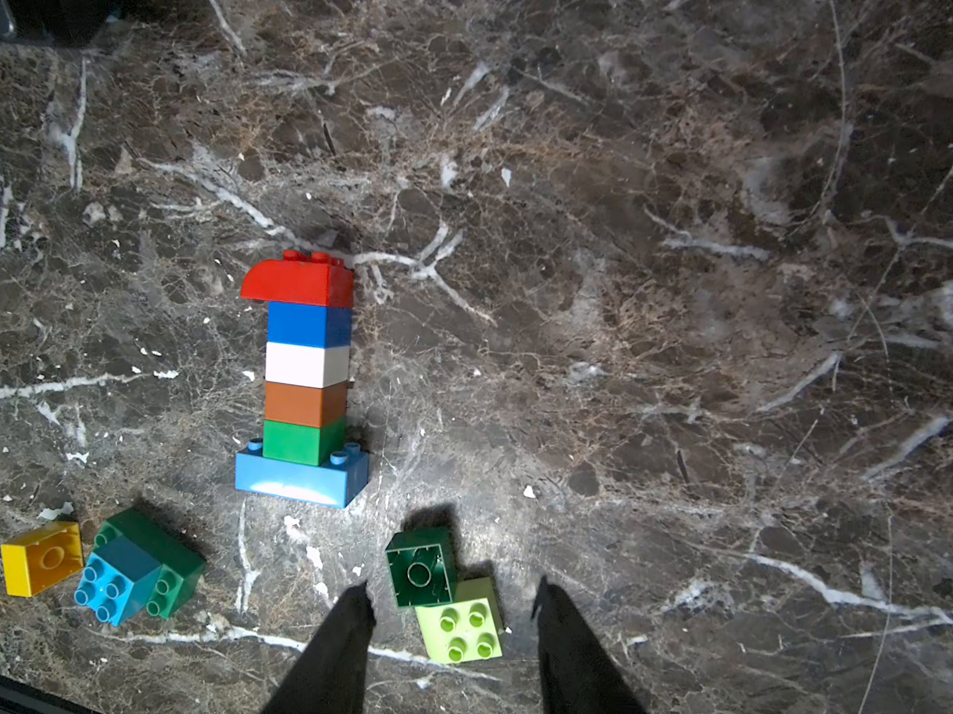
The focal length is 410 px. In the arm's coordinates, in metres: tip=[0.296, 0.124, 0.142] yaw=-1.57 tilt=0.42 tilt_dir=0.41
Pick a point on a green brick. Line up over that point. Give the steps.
Green brick: at (459, 627)
Where the gripper would land: (492, 448)
Offset right in the picture: about -0.015 m
Offset up in the picture: about -0.088 m
Picture right, in the arm's axes = (cos(yaw), sin(yaw)) = (cos(-1.57), sin(-1.57)) = (0.001, -1.000)
Picture up, in the arm's axes = (-sin(yaw), cos(yaw)) = (1.000, 0.001)
Move = offset right * picture right + offset up * picture up = -0.015 * (0.001, -1.000) + (-0.088) * (1.000, 0.001) = (-0.088, 0.015) m
Target = tip + move = (0.296, 0.124) + (-0.088, 0.015) = (0.208, 0.139) m
Distance to move = sqrt((-0.088)^2 + 0.015^2) = 0.089 m
Lined up before moving (within 0.02 m)? 0.089 >= 0.02, so no
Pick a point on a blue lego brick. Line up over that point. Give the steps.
Blue lego brick: at (118, 577)
Where the gripper would land: (492, 448)
Offset right in the picture: about -0.212 m
Offset up in the picture: about -0.073 m
Picture right, in the arm's axes = (cos(yaw), sin(yaw)) = (cos(-1.57), sin(-1.57)) = (0.001, -1.000)
Picture up, in the arm's axes = (-sin(yaw), cos(yaw)) = (1.000, 0.001)
Move = offset right * picture right + offset up * picture up = -0.212 * (0.001, -1.000) + (-0.073) * (1.000, 0.001) = (-0.073, 0.212) m
Target = tip + move = (0.296, 0.124) + (-0.073, 0.212) = (0.223, 0.336) m
Distance to move = sqrt((-0.073)^2 + 0.212^2) = 0.224 m
Lined up before moving (within 0.02 m)? 0.224 >= 0.02, so no
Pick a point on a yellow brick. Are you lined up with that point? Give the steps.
Yellow brick: at (42, 559)
Where the gripper would land: (492, 448)
Offset right in the picture: about -0.288 m
Offset up in the picture: about -0.078 m
Picture right, in the arm's axes = (cos(yaw), sin(yaw)) = (cos(-1.57), sin(-1.57)) = (0.001, -1.000)
Picture up, in the arm's axes = (-sin(yaw), cos(yaw)) = (1.000, 0.001)
Move = offset right * picture right + offset up * picture up = -0.288 * (0.001, -1.000) + (-0.078) * (1.000, 0.001) = (-0.078, 0.288) m
Target = tip + move = (0.296, 0.124) + (-0.078, 0.288) = (0.218, 0.412) m
Distance to move = sqrt((-0.078)^2 + 0.288^2) = 0.298 m
Lined up (within 0.02 m)? 0.298 >= 0.02, so no
